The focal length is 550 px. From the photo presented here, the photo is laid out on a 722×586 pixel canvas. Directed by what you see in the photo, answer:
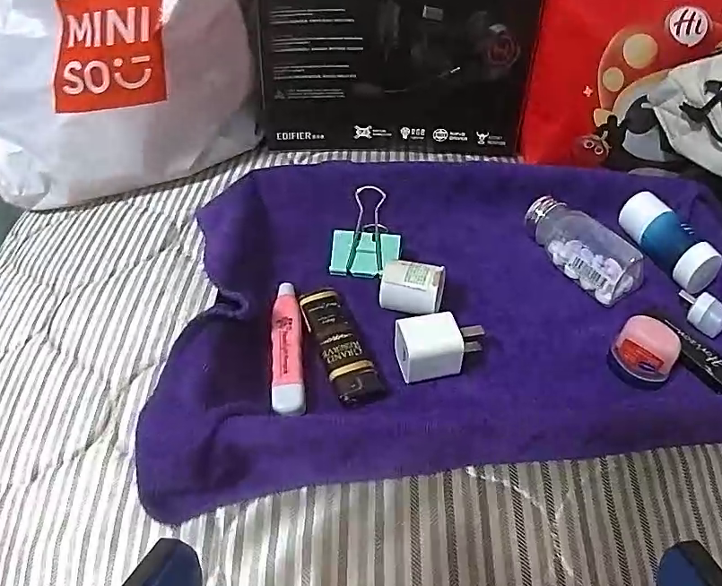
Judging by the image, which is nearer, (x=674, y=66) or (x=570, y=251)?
(x=570, y=251)

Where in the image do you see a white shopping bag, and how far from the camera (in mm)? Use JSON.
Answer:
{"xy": [115, 6], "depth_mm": 307}

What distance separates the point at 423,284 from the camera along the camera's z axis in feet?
0.967

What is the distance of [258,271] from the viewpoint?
32.8 cm

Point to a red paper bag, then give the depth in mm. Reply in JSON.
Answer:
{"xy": [671, 6], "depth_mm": 326}

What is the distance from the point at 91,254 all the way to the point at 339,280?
7.73 inches

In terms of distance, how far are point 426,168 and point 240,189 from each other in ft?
0.413

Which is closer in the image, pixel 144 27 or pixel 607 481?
pixel 607 481

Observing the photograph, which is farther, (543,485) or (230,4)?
(230,4)

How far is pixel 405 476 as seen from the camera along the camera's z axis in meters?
0.243

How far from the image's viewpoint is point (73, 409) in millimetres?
282

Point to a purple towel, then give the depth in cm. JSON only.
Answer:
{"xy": [511, 418], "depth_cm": 22.7}

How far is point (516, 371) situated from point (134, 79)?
31.5 cm

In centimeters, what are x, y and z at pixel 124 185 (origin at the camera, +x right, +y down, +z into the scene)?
(-19.1, -9.2, 41.2)

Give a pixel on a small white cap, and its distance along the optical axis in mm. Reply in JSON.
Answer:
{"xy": [705, 314], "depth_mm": 290}

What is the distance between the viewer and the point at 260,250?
1.122ft

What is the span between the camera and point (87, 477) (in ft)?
0.820

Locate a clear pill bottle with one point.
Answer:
(584, 249)

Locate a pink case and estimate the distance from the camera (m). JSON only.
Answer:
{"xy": [645, 349], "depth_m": 0.257}

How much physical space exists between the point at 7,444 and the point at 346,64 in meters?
0.353

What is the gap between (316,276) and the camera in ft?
1.117

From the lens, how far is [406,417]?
0.228 meters

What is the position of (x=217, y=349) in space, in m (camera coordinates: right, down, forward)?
(-0.070, 0.026, 0.261)
